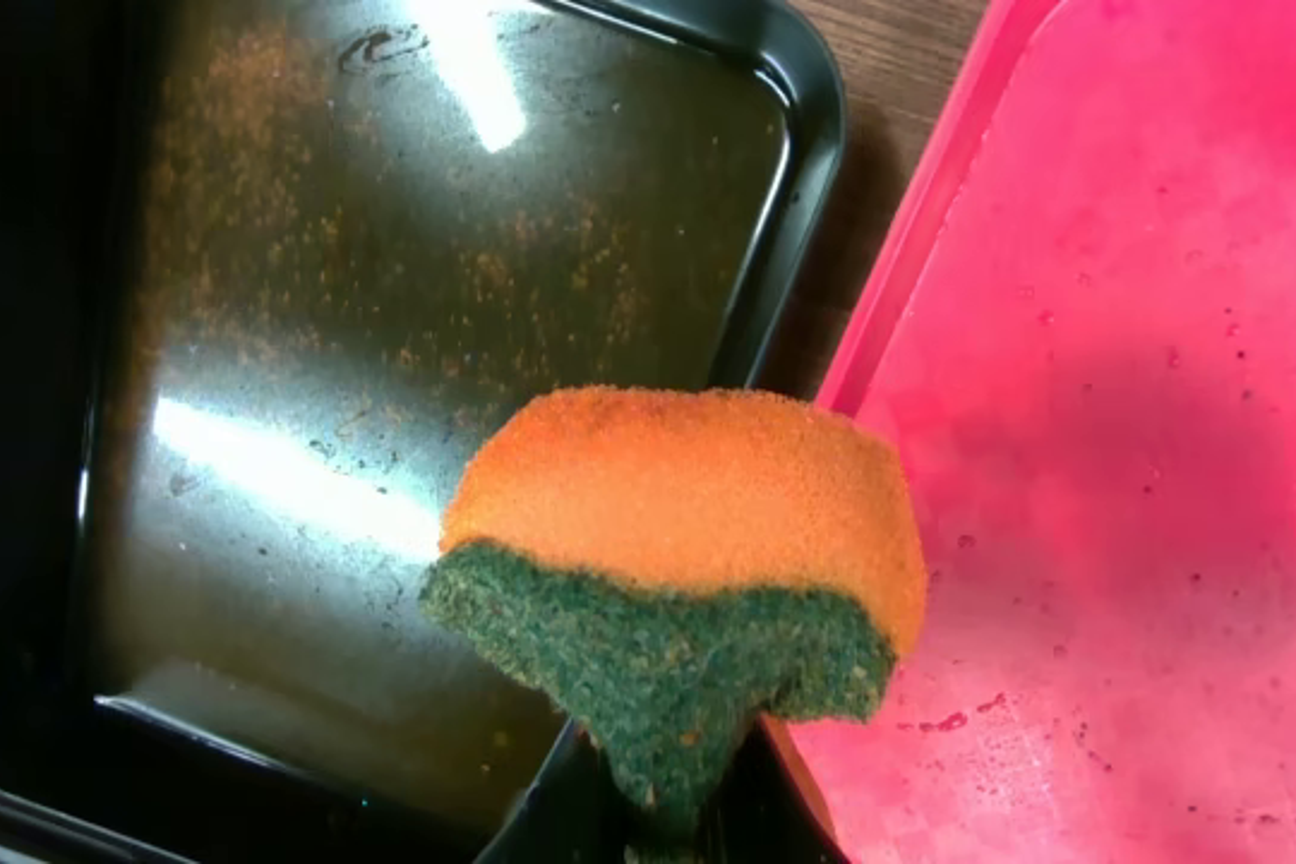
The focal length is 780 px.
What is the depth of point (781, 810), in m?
0.061
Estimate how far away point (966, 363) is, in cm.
20.0
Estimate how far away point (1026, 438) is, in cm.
20.3
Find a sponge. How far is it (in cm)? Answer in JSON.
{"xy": [678, 574], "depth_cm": 6.7}
